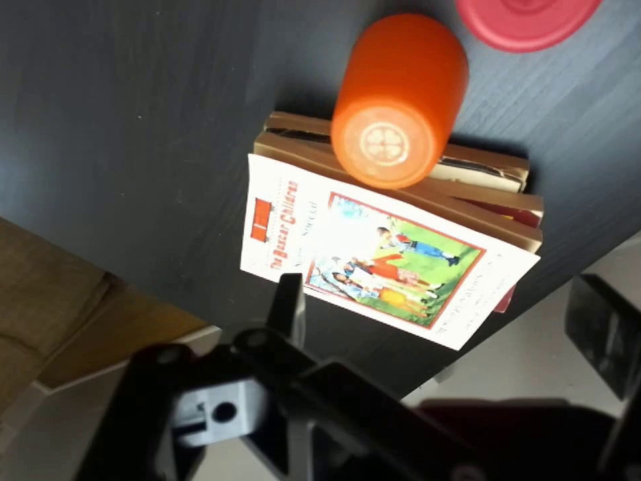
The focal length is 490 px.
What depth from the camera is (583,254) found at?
358mm

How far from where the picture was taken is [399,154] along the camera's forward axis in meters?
0.24

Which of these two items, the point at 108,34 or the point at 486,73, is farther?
the point at 108,34

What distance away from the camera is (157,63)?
346mm

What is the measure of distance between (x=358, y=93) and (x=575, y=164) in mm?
167

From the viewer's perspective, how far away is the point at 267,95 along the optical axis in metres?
0.34

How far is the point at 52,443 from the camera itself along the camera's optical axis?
60.32 inches

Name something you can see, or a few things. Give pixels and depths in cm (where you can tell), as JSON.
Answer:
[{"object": "pink cup", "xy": [529, 23]}, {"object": "orange cup", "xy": [402, 99], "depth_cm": 22.9}]

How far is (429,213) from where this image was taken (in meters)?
0.30

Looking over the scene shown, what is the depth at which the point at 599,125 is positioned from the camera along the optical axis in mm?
294

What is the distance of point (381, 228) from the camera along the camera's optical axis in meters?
0.33

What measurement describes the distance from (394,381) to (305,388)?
461 mm

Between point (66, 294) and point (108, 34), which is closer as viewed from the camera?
point (108, 34)

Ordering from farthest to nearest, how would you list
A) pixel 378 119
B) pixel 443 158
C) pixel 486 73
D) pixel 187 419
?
pixel 443 158 → pixel 486 73 → pixel 378 119 → pixel 187 419

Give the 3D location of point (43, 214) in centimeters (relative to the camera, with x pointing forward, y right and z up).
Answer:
(49.0, -27.0, 2.5)

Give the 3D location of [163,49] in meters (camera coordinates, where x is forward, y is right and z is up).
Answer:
(0.339, -0.106, 0.130)

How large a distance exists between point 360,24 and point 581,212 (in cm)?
19.8

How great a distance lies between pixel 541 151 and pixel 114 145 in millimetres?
326
